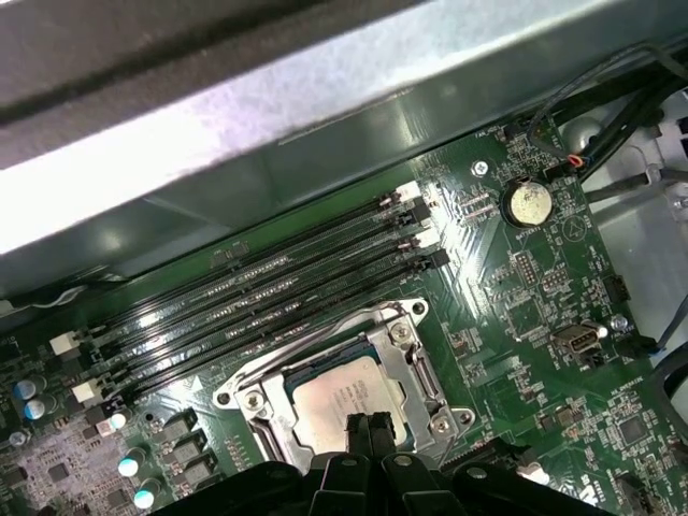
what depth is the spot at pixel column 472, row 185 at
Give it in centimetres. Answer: 19.7 centimetres
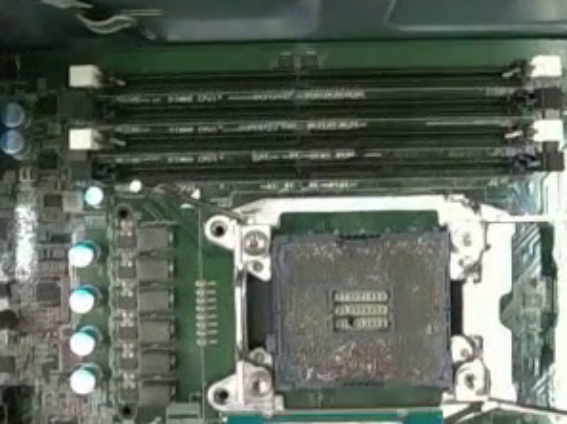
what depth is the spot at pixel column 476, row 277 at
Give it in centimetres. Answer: 24.9 centimetres
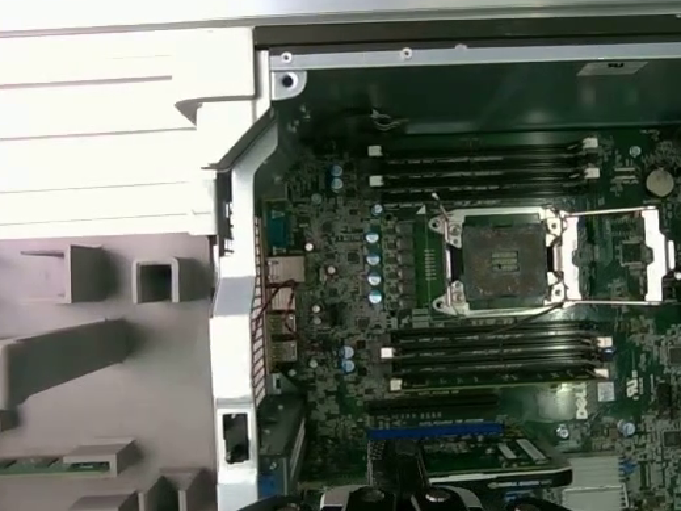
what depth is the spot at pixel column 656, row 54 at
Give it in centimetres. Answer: 21.2 centimetres
